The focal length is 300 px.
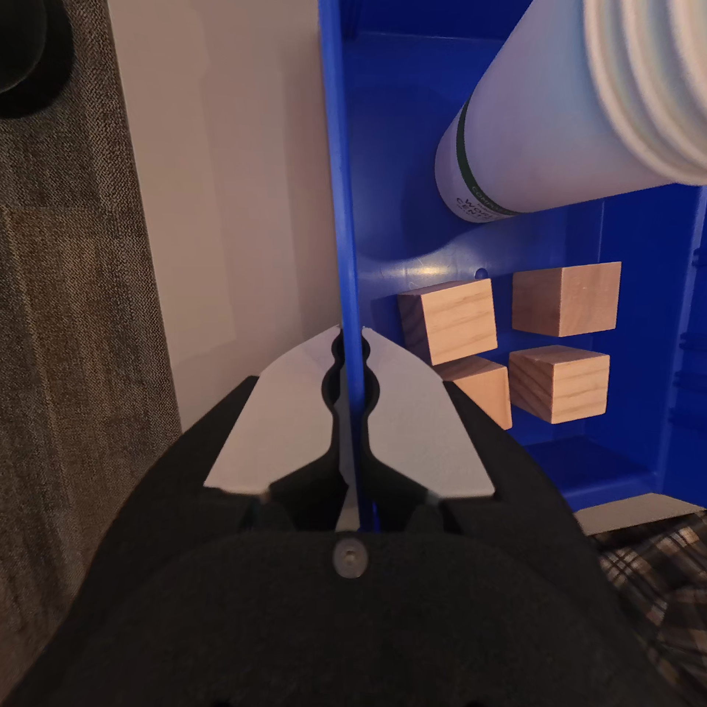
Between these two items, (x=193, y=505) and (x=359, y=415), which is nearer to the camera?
(x=193, y=505)

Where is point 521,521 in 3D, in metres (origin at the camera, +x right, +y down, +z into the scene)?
(0.033, 0.033, 0.058)

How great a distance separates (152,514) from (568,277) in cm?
20.2

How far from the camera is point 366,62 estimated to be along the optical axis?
0.526ft

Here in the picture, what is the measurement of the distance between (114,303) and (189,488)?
997 mm

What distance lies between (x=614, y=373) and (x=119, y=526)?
0.274 metres

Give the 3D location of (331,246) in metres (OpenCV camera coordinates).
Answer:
(-0.013, -0.064, 0.178)

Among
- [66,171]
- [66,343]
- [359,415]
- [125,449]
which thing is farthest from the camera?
[125,449]

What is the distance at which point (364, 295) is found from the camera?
184 millimetres

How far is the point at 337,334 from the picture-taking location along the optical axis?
0.116 m

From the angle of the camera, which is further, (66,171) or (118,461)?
(118,461)

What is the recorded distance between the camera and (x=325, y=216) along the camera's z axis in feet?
0.571

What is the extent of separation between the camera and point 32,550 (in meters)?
0.912

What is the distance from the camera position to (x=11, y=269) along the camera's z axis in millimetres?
763

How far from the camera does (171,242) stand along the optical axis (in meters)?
0.162

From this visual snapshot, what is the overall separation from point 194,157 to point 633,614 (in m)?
0.602

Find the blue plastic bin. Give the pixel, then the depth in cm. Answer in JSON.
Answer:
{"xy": [346, 191], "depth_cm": 8.6}

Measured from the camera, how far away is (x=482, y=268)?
0.635ft
